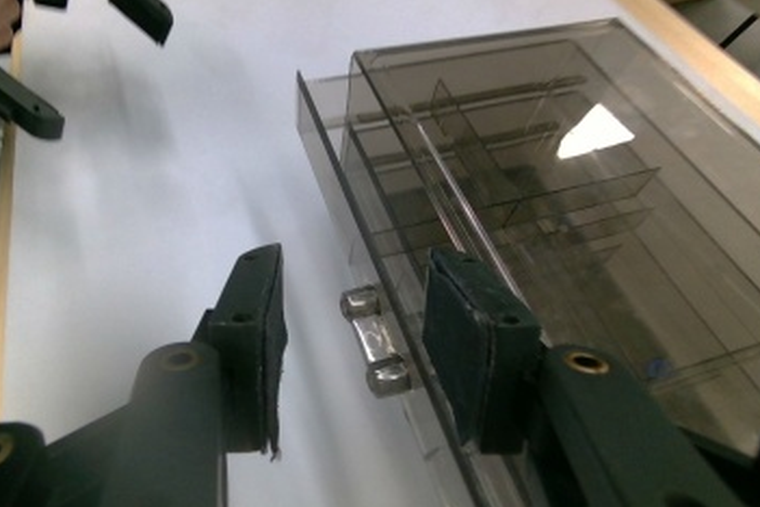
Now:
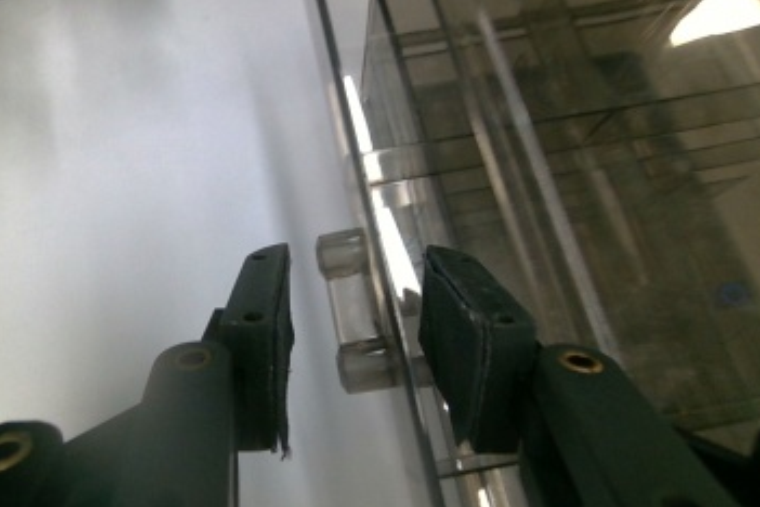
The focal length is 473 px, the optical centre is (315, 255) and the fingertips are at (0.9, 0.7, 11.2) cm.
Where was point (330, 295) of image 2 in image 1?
[355, 330]
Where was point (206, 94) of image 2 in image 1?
[209, 209]
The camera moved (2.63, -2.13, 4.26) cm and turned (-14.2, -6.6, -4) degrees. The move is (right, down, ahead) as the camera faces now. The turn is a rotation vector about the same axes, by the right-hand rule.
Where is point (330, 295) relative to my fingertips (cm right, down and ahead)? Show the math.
Match in image 1: (355, 330)
Lens distortion: small
Without the rotation = (355, 330) rotated by (14.2, 6.6, 4) degrees = (409, 217)
Disparity in x = 409 − 330 = 79 px
Pixels from centre = 409 − 315 = 94 px
Depth = (focal length × move right − pixels from centre × move ahead) ÷ disparity = (473 × 2.63 − 94 × 4.26) ÷ 79 = (1243.99 − 400.44) ÷ 79 = 843.55 ÷ 79 = 10.7 cm
Right of the camera = (x − centre x) × depth ÷ focal length = (330 − 315) × 10.7 ÷ 473 = 0.3 cm
Down from the camera = (y − centre y) × depth ÷ focal length = (295 − 255) × 10.7 ÷ 473 = 0.9 cm
From the fingertips = (right, down, depth) − fingertips = (0.3, 0.9, 10.7) − (0.9, 0.7, 11.2) = (-0.6, 0.2, -0.5) cm
Is that point where the fingertips would close? yes
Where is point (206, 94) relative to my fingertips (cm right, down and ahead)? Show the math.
Match in image 1: (209, 209)
Lens distortion: small
Without the rotation = (209, 209) rotated by (14.2, 6.6, 4) degrees = (269, 81)
Disparity in x = 269 − 206 = 63 px
Pixels from centre = 269 − 315 = -46 px
Depth = (focal length × move right − pixels from centre × move ahead) ÷ disparity = (473 × 2.63 − (-46) × 4.26) ÷ 63 = (1243.99 − (-195.96)) ÷ 63 = 1439.95 ÷ 63 = 22.9 cm
Right of the camera = (x − centre x) × depth ÷ focal length = (206 − 315) × 22.9 ÷ 473 = -5.3 cm
Down from the camera = (y − centre y) × depth ÷ focal length = (94 − 255) × 22.9 ÷ 473 = -7.8 cm
From the fingertips = (right, down, depth) − fingertips = (-5.3, -7.8, 22.9) − (0.9, 0.7, 11.2) = (-6.2, -8.5, 11.7) cm
Is that point where the fingertips would close? no
